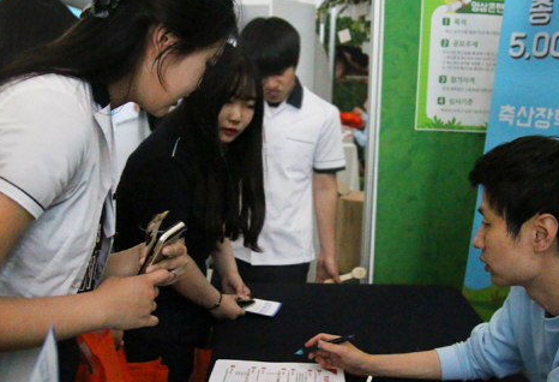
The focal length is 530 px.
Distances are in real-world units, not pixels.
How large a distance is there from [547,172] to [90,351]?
32.8 inches

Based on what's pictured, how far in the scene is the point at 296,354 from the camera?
45.5 inches

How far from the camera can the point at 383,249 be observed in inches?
85.0

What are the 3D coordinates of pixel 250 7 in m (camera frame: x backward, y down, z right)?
(-4.58, -1.57, -0.25)

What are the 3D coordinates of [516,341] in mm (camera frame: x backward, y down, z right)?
(-1072, 314, 495)

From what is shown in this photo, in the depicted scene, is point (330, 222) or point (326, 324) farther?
point (330, 222)

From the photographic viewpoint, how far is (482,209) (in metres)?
0.99

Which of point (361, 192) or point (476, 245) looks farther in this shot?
point (361, 192)

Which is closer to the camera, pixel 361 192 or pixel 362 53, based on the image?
pixel 361 192

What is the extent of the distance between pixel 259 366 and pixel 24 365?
481 millimetres

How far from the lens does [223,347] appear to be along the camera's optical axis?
3.92 feet

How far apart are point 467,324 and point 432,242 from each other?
82 cm

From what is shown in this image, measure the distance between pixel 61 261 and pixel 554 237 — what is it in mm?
802

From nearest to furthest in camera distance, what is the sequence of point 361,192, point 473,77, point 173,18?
point 173,18
point 473,77
point 361,192

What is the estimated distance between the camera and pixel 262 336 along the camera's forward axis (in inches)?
49.4

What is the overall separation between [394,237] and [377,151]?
0.36 metres

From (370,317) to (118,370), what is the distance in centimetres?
72

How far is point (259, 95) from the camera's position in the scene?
1.54 metres

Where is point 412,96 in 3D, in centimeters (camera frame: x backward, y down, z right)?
(-206, -37, 52)

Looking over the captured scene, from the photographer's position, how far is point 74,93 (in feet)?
2.34

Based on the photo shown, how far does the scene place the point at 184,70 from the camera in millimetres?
839

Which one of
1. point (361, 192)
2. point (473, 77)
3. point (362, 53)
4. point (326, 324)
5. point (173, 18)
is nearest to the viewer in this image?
point (173, 18)

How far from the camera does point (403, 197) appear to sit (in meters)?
2.12
